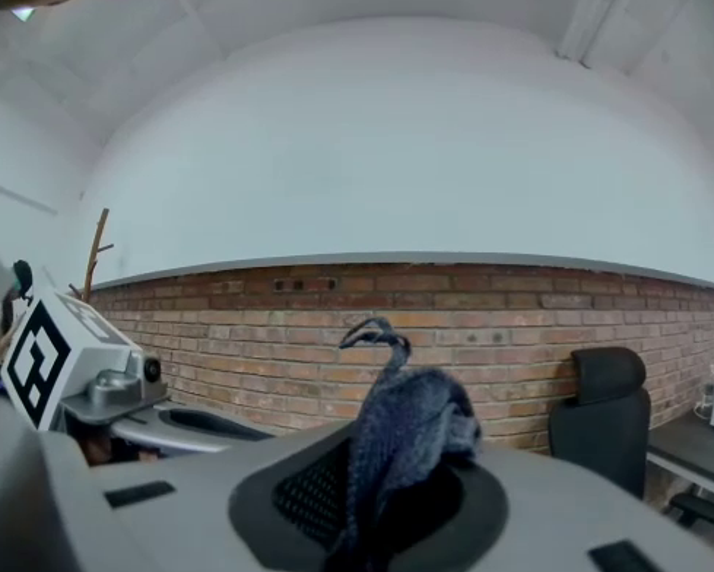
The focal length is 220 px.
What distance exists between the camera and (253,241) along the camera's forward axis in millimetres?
656

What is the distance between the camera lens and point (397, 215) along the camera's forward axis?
58.5 centimetres

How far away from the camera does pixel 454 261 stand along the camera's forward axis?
61.5 centimetres

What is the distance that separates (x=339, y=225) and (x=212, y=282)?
2.005 feet

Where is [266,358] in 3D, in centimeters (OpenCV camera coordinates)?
(-32.0, 24.7, 72.0)

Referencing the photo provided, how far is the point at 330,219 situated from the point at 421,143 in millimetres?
373

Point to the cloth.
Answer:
(402, 431)

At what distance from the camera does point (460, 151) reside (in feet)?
1.953

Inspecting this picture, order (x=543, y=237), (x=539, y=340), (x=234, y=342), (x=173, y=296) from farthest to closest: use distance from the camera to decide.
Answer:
(x=173, y=296) → (x=234, y=342) → (x=539, y=340) → (x=543, y=237)

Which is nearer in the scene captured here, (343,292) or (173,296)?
(343,292)

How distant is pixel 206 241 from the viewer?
2.300 feet

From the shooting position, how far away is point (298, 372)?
68.7 cm

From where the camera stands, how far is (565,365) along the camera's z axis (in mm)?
523

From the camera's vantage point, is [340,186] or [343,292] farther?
[343,292]

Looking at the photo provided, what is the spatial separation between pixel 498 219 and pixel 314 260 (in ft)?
1.744

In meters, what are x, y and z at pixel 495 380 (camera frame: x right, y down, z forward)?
(0.427, 0.283, 0.566)

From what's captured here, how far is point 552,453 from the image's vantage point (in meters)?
0.362

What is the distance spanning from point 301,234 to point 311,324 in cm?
28.9
